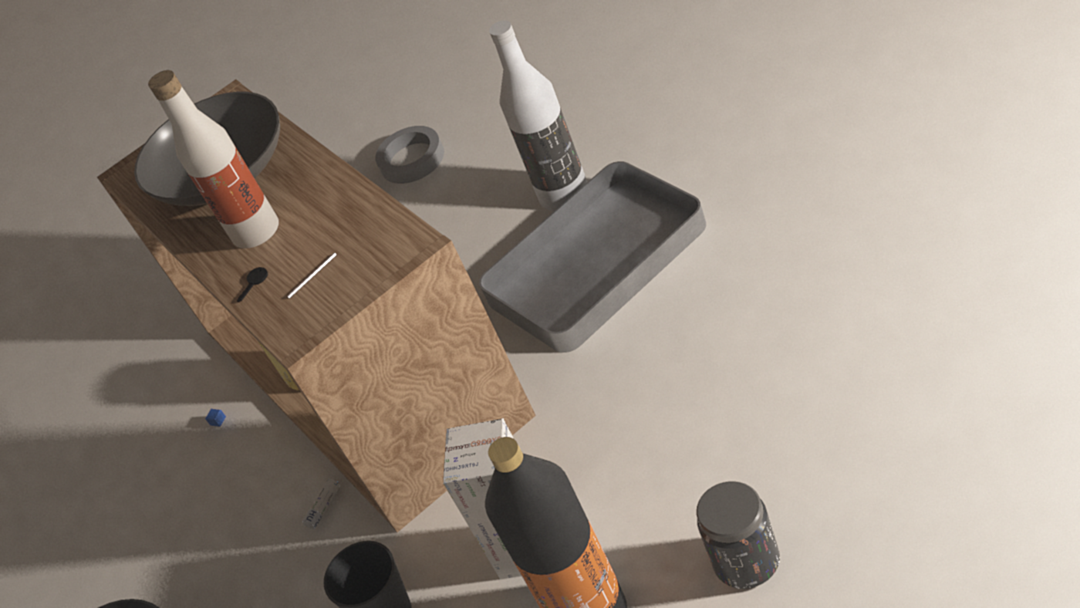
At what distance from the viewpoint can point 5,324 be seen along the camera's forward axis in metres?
2.168

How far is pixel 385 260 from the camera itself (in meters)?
1.510

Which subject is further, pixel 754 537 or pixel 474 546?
pixel 474 546

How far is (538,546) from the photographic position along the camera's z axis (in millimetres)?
1339

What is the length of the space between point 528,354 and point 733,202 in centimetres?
35.5

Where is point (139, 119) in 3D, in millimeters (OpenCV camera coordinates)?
(-718, -331, 2454)

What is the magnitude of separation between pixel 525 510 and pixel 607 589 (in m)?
0.186

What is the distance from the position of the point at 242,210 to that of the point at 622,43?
0.846 meters

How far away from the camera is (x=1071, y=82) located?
183.9 centimetres

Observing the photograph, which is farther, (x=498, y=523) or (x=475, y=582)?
(x=475, y=582)

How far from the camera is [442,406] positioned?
5.287ft

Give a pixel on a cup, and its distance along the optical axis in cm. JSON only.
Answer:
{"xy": [365, 578], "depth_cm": 158.9}

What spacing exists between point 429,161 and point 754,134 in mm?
498

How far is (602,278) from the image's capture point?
184.6 cm

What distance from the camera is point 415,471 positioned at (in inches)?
64.37

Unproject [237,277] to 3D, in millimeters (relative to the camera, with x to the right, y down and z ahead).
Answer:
(-345, -30, 1564)

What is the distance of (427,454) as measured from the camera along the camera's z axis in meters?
1.635
